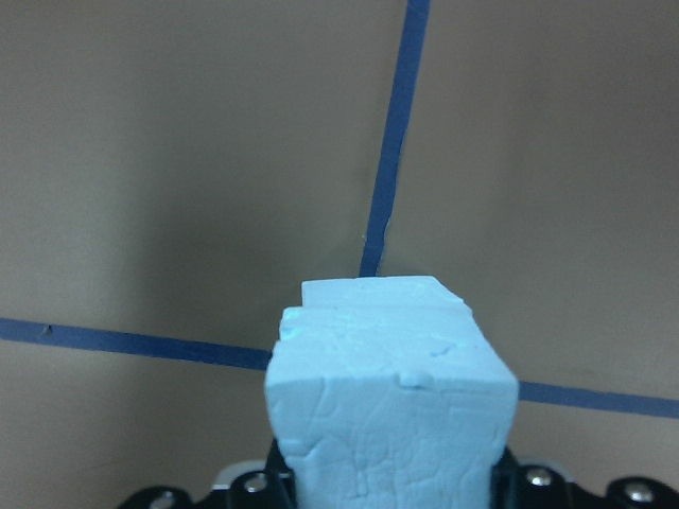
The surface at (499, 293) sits 23.3 cm from the camera.
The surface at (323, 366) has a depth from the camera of 11.9 cm.
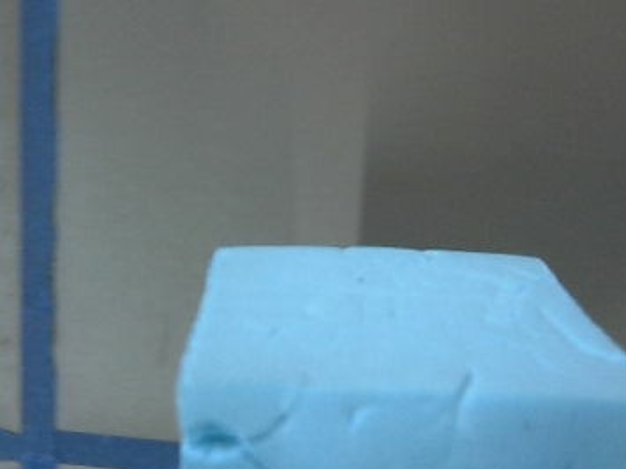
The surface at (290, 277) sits 13.9 cm from the camera.
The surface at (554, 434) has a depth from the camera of 10.1 cm.
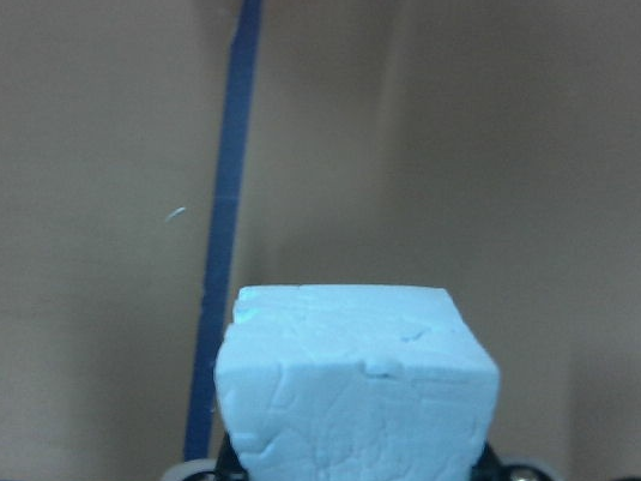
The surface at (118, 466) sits 21.4 cm from the camera.
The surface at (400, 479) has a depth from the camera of 11.6 cm.
